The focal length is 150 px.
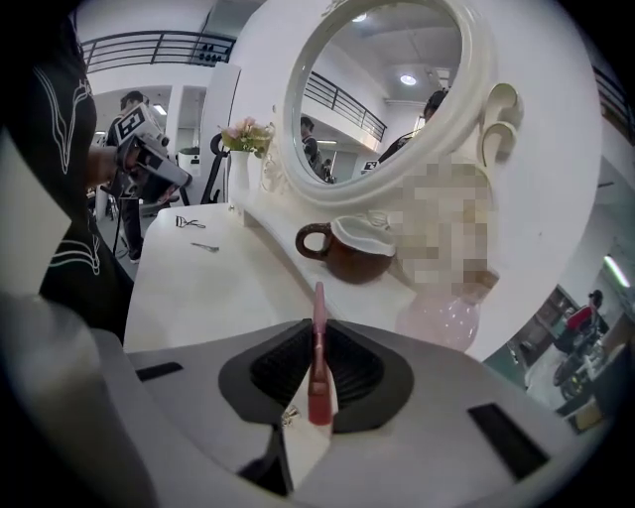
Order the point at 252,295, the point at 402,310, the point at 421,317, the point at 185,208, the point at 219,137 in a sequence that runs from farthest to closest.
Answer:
the point at 219,137 → the point at 185,208 → the point at 252,295 → the point at 402,310 → the point at 421,317

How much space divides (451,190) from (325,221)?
9.32 inches

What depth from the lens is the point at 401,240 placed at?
0.206 meters

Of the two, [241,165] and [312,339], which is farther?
[241,165]

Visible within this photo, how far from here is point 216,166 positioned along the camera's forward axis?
808 mm

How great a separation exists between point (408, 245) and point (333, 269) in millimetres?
113

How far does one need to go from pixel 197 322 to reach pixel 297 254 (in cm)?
19.2

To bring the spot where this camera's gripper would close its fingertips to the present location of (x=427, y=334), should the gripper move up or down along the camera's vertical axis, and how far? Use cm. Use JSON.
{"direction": "down", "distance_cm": 3.3}

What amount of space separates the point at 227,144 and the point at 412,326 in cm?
74.8

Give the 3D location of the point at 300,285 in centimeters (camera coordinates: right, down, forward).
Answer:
(-4.1, 7.4, 30.1)

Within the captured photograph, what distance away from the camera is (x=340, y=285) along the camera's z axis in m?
0.197

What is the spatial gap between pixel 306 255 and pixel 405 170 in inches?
7.23

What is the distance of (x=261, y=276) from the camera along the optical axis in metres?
0.296

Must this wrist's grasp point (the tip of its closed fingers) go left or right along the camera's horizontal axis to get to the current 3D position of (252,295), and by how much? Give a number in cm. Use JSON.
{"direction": "left", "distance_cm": 11.5}

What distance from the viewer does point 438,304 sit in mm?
124

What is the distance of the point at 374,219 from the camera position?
244mm

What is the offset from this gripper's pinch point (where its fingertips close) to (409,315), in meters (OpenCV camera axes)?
(0.112, 0.024, 0.046)

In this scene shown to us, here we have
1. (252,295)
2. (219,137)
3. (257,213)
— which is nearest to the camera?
(252,295)

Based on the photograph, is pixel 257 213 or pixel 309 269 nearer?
pixel 309 269

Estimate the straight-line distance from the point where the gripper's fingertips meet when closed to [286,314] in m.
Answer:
0.150

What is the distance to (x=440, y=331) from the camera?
0.357ft

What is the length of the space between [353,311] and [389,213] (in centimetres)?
15.8

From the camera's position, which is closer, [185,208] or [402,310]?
[402,310]

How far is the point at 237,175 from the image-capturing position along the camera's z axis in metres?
0.517

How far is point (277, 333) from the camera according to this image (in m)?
0.087

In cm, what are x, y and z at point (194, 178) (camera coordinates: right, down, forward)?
(-122.4, -70.1, 113.1)

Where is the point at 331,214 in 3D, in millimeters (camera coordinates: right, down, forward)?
(25, -73, 310)
